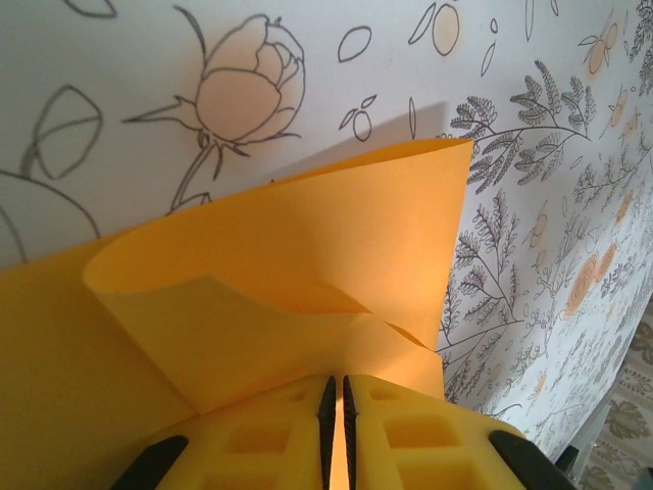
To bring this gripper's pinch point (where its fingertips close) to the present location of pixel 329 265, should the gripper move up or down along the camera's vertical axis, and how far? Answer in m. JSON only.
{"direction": "up", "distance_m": 0.030}

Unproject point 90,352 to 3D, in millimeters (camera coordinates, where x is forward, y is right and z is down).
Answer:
(60, -37, 16)

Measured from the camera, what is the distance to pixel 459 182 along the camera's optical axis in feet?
0.334

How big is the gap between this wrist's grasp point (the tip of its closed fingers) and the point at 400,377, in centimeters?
2.6

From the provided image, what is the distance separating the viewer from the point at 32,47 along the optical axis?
0.040 m

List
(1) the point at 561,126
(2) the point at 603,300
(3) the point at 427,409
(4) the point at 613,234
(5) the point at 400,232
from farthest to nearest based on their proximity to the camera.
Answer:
1. (2) the point at 603,300
2. (4) the point at 613,234
3. (1) the point at 561,126
4. (5) the point at 400,232
5. (3) the point at 427,409

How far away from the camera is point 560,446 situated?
405 mm

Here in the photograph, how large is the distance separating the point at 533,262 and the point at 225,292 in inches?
5.35

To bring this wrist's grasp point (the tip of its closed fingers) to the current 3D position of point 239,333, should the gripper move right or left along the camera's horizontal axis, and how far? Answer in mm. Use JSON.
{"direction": "left", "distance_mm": 19}

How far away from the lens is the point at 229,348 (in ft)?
0.246

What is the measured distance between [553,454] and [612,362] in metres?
0.148

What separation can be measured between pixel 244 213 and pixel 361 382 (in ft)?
0.141

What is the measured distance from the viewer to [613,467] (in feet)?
2.048

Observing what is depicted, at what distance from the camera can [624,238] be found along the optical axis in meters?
0.268

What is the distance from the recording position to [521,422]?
24.7 centimetres

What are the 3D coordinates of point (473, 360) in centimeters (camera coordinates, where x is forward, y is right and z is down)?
(15.4, 5.6, 4.5)

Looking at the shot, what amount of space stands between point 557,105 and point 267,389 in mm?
123

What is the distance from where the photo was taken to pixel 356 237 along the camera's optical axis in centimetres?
8.7

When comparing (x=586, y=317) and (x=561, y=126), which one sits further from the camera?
(x=586, y=317)

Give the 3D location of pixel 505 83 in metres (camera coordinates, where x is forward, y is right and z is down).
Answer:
(0.102, 0.045, -0.042)

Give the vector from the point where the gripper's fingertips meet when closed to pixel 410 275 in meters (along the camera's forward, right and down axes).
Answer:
(0.010, 0.019, -0.027)

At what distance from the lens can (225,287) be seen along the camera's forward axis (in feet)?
0.230

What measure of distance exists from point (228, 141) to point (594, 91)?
0.481 feet

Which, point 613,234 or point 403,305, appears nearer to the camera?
point 403,305

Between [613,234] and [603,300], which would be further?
[603,300]

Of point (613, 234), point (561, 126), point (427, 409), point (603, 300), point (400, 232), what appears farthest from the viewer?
point (603, 300)
